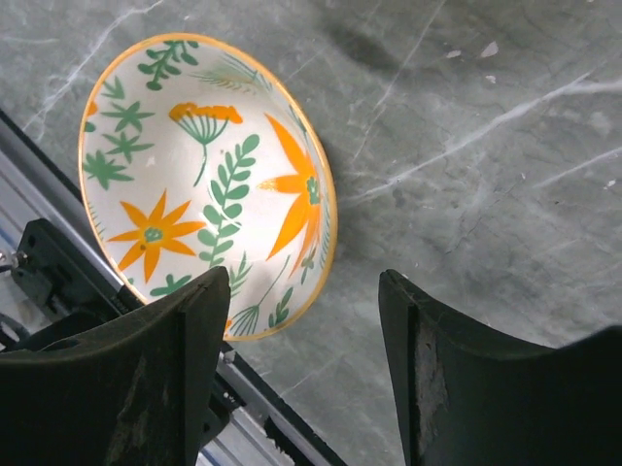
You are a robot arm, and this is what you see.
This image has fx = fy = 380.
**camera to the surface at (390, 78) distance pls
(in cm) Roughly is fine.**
Around 16 centimeters.

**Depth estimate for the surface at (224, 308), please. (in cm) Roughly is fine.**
Around 14 centimeters.

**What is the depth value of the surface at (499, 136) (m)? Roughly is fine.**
Around 0.15 meters.

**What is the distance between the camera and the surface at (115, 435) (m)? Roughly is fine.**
Around 0.07 meters.

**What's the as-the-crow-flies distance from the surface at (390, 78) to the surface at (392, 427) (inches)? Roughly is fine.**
Around 7 inches.

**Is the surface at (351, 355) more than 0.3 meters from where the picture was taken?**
No.

